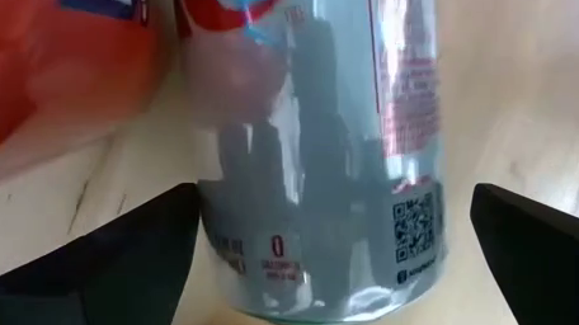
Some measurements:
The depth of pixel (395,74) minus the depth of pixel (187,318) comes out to -7cm.
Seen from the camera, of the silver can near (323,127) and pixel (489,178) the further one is pixel (489,178).
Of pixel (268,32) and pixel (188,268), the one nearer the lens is pixel (268,32).
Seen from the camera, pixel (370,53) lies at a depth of 8cm.
